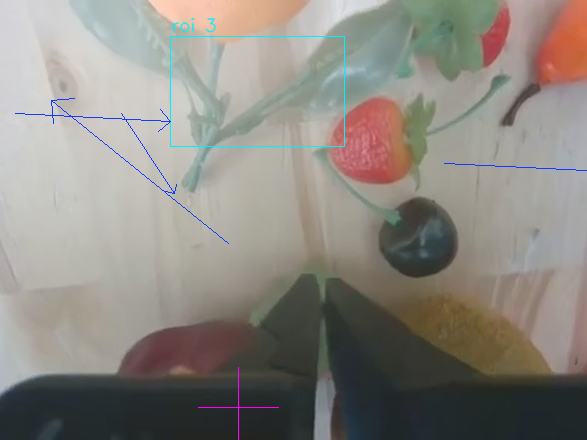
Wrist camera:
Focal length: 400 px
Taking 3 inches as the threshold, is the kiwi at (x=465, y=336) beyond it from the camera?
yes
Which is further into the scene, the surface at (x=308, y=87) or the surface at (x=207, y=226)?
the surface at (x=207, y=226)
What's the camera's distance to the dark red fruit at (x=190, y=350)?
about 4.6 inches
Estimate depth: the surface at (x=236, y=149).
about 5.0 inches
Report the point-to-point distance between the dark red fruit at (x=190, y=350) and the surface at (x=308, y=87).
about 3.3 inches
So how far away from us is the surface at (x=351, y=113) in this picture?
about 4.6 inches
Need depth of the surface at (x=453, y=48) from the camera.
about 4.3 inches
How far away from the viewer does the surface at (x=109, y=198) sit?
about 5.1 inches
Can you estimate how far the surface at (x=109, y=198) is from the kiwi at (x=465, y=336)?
about 4.8 inches
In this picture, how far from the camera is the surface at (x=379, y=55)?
about 4.5 inches
